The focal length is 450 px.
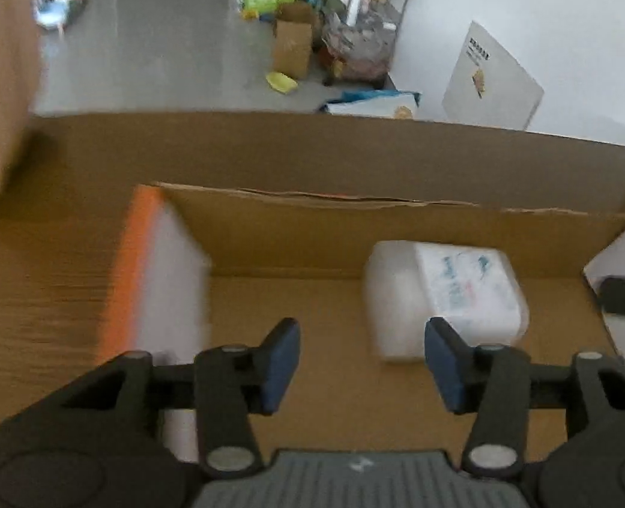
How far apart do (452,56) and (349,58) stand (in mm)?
613

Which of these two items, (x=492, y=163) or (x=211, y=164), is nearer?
(x=211, y=164)

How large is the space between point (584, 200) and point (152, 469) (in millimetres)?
453

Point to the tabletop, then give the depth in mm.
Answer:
(6, 298), 235 mm

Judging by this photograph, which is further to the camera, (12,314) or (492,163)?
(492,163)

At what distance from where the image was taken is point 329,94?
1858 mm

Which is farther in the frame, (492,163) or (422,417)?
(492,163)

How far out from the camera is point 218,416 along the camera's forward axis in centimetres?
7.6

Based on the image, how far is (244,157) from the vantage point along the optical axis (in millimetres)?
349

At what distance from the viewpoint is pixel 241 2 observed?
2.243 meters

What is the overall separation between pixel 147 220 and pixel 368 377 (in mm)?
142

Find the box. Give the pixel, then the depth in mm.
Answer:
[397,208], 240 mm

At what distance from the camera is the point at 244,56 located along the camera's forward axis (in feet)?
6.637

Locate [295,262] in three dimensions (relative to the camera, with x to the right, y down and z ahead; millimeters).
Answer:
(-10, 5, 268)

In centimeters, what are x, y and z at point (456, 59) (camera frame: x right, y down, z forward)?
(46.3, -63.6, 131.7)

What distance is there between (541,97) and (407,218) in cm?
92.5

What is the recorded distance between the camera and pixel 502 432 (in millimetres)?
66

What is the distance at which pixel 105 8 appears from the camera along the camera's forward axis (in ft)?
7.458

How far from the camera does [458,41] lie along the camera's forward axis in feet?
4.263
